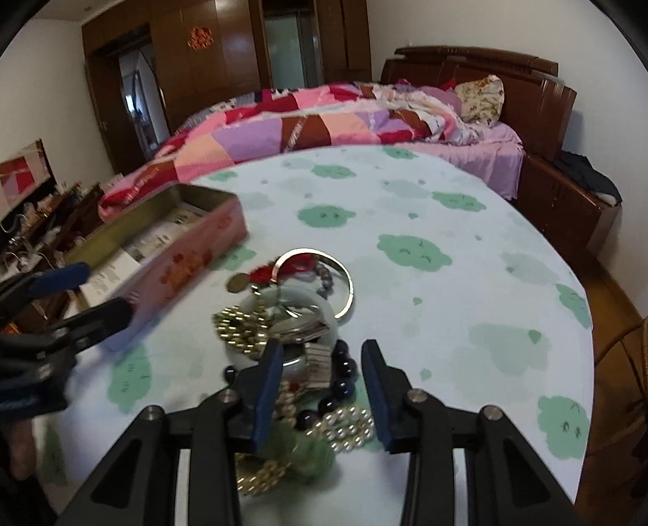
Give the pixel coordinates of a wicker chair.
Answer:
[641, 352]

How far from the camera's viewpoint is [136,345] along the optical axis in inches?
6.77

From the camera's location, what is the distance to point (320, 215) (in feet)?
0.956

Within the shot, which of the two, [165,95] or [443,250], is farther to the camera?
[165,95]

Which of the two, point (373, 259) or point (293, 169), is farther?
point (293, 169)

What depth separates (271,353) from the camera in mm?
99

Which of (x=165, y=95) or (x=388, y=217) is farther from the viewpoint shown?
(x=165, y=95)

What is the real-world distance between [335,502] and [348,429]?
0.141 ft

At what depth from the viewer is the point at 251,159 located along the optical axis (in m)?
0.826

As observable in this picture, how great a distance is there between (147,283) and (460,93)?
1.776 metres

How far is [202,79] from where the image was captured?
2.296m

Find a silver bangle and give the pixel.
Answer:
[351, 286]

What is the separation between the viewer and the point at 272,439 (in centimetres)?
8.8

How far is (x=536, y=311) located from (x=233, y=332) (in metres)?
0.229

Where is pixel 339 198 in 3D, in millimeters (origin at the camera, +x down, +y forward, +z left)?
(-80, 317, -19)

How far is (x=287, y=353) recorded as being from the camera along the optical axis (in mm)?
134

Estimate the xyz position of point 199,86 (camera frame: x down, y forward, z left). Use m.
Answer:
(-2.159, 2.340, 1.463)

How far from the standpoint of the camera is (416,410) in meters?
0.065

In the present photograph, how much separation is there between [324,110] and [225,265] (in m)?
1.004
